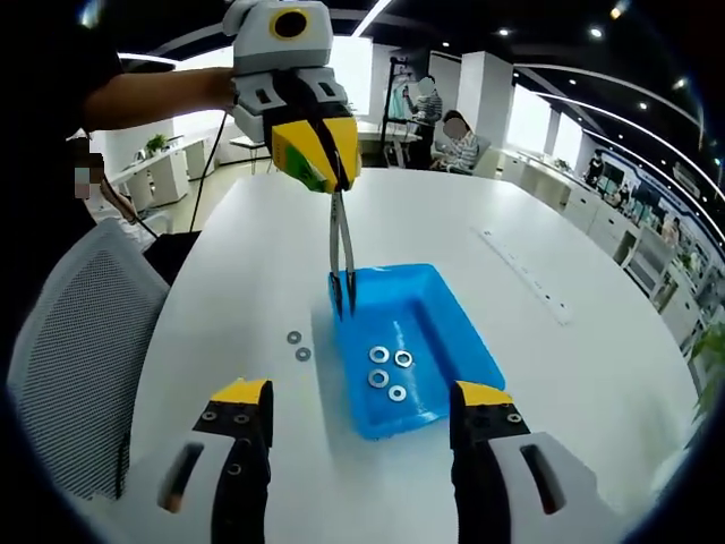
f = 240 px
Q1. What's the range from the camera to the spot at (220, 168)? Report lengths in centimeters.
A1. approx. 358.7 centimeters

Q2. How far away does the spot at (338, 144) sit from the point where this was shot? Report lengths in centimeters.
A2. approx. 11.3 centimeters

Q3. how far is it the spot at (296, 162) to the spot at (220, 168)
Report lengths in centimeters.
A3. approx. 480.9 centimeters

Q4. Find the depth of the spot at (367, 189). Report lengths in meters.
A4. approx. 0.611 meters

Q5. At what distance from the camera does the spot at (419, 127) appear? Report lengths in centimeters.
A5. approx. 199.6 centimeters

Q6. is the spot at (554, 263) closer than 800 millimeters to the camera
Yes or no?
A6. yes

